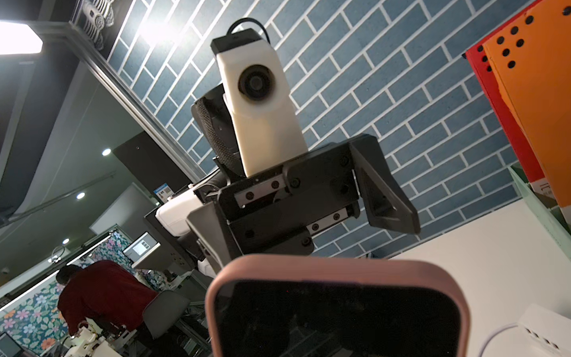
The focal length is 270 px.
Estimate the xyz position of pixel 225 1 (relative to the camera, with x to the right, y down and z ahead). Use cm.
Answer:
(-11.7, -33.5, 61.2)

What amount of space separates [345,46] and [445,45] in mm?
189

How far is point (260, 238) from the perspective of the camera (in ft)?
0.66

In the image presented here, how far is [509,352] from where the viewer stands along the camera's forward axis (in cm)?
29.1

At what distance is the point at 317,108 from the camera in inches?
24.58

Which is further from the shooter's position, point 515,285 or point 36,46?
point 36,46

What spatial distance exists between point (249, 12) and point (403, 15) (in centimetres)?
30.8

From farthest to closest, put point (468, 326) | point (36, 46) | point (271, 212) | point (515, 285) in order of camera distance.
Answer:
point (36, 46) > point (515, 285) > point (271, 212) > point (468, 326)

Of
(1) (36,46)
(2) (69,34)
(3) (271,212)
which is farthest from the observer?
(2) (69,34)

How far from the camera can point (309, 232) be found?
0.667 feet

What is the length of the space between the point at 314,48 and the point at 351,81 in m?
0.10

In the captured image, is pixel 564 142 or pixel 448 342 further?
pixel 564 142

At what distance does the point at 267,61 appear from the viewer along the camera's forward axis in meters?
0.17

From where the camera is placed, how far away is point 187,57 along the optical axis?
0.70 m

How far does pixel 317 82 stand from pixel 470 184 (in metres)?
0.41

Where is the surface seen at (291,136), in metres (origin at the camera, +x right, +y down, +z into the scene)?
(0.006, -0.027, 0.197)

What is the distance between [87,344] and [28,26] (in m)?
0.79

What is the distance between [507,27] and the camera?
29.0cm

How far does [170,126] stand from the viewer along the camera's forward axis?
0.81 m

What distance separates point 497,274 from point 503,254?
4.4cm

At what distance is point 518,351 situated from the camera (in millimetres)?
285

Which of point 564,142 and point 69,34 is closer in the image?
point 564,142

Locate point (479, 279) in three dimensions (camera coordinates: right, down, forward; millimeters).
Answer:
(335, 163, 407)
